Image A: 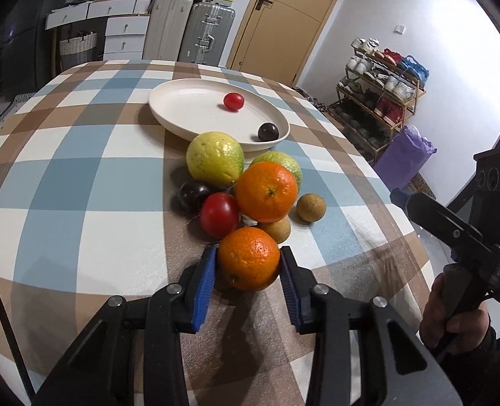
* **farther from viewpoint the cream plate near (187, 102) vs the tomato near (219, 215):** the cream plate
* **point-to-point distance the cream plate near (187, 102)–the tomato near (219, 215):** 22.2 cm
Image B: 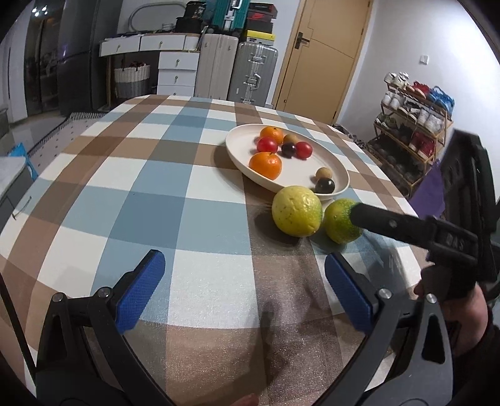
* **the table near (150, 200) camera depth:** 18.5 cm
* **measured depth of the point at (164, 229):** 16.3 cm
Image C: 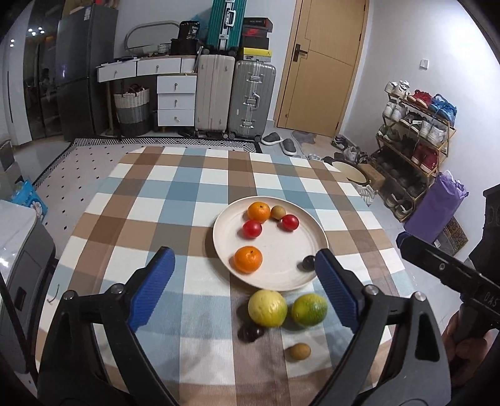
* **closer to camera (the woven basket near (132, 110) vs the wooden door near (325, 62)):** the woven basket
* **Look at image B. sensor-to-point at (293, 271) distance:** 15.9 cm
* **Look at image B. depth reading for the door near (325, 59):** 175.0 cm
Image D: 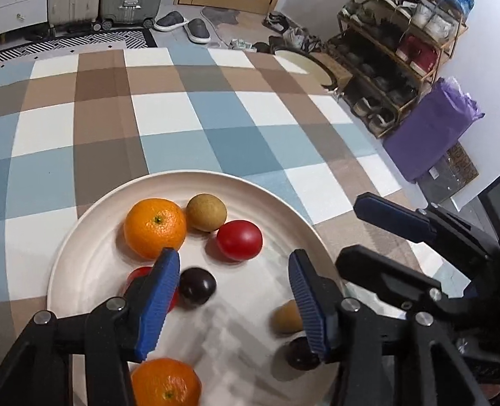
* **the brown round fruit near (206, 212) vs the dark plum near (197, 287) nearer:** the dark plum
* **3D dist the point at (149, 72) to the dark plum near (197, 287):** 26.6 cm
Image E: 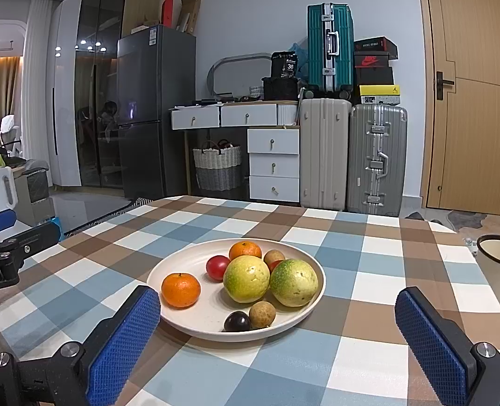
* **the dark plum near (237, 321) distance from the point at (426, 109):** 219.6 cm
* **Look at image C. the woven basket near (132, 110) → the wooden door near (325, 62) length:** 216.2 cm
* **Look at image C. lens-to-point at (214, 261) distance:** 28.7 cm
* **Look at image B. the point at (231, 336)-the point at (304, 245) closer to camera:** the point at (231, 336)
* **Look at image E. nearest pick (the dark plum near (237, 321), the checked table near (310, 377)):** the checked table
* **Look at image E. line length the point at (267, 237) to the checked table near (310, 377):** 29.4 cm
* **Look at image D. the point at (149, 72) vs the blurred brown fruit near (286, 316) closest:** the blurred brown fruit near (286, 316)
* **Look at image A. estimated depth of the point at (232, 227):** 13.8 cm
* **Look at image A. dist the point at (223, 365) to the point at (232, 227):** 9.4 cm
